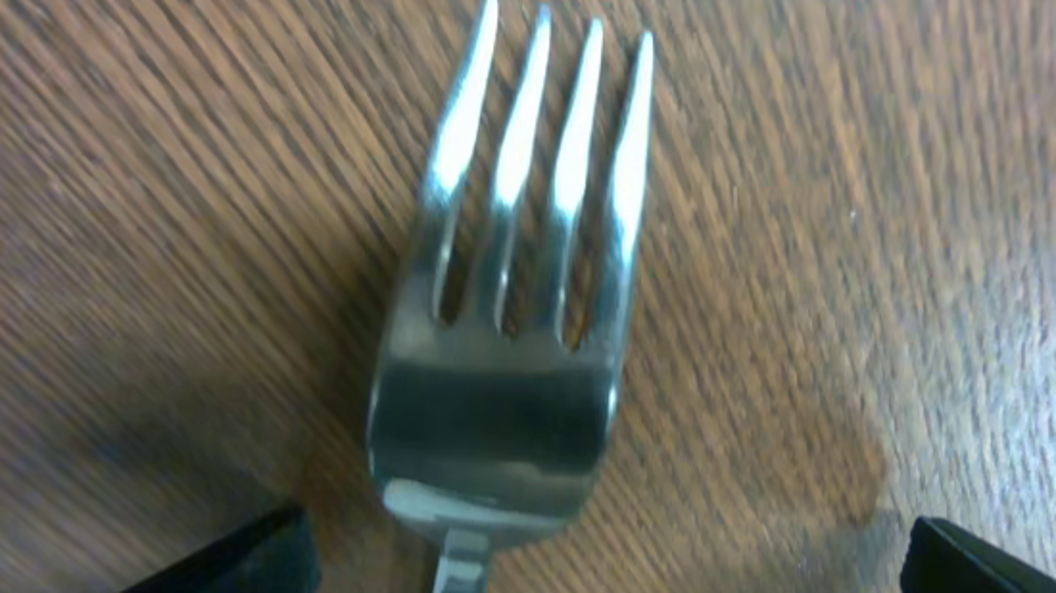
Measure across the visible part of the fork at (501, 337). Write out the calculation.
True span ≈ 3.0 cm
Endpoints: (390, 309), (620, 368)
Span in the image = sqrt((620 - 390)^2 + (368 - 309)^2) = 237 px
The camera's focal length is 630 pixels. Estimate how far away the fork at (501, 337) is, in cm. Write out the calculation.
Depth = focal length * true span / span in the image = 630 * 3.0 / 237 = 8.0 cm
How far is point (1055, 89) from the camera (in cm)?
7.2
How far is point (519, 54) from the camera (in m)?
0.07
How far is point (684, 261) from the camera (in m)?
0.08
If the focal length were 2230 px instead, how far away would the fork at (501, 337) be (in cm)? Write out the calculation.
Depth = focal length * true span / span in the image = 2230 * 3.0 / 237 = 28.2 cm
